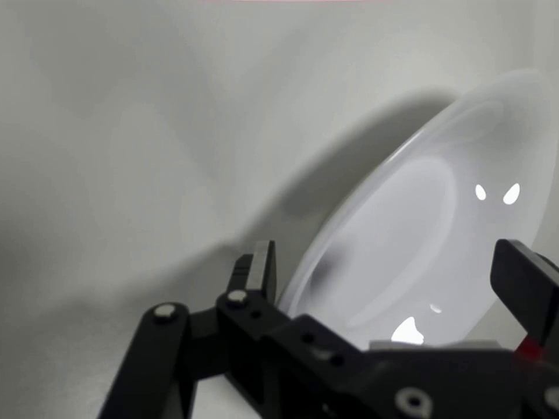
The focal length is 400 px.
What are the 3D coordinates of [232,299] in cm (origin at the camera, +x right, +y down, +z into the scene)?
(-1.3, 2.5, 11.4)

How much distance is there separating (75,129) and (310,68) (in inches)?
3.16

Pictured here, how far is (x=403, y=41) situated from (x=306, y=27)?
0.050 metres

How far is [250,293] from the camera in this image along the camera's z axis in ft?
0.392

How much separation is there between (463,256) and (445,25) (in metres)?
0.147

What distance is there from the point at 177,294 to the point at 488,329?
420 mm

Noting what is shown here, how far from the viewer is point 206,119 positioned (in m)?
0.133

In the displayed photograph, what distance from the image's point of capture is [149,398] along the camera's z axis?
0.081m

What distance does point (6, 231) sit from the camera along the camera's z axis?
11.8 cm

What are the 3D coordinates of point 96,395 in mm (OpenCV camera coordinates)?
(-73, 75, 165)

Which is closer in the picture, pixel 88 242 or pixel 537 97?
pixel 88 242

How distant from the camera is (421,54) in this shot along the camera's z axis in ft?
0.564

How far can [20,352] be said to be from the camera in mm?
138

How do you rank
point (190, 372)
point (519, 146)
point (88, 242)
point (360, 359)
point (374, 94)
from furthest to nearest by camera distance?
point (519, 146) > point (374, 94) > point (88, 242) > point (190, 372) > point (360, 359)

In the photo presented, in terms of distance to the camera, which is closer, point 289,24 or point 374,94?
point 289,24

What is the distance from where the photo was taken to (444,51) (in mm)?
179

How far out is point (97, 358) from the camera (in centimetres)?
15.6

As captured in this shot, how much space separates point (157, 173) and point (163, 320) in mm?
49

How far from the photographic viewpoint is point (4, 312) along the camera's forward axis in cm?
12.8

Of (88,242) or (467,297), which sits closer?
(88,242)

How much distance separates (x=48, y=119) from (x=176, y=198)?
1.78 inches

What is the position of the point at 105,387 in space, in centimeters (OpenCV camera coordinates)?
(-7.0, 7.2, 16.5)

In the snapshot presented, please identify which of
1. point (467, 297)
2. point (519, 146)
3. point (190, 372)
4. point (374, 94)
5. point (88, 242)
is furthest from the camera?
point (467, 297)
